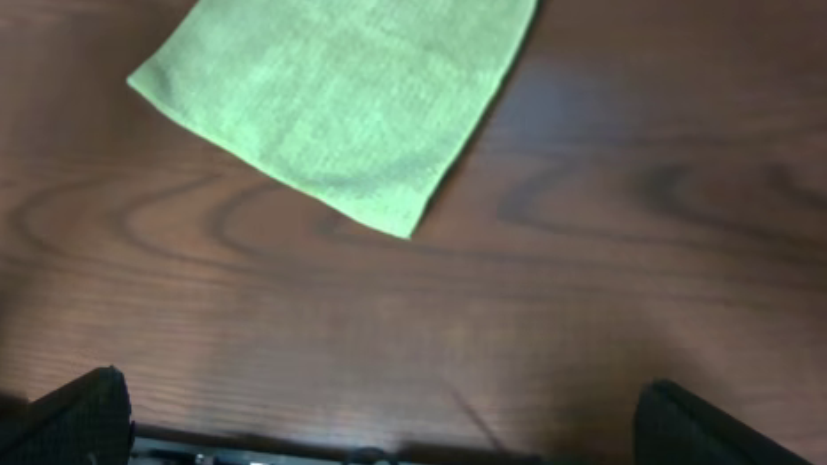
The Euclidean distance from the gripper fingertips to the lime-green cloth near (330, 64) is 42.0 centimetres.
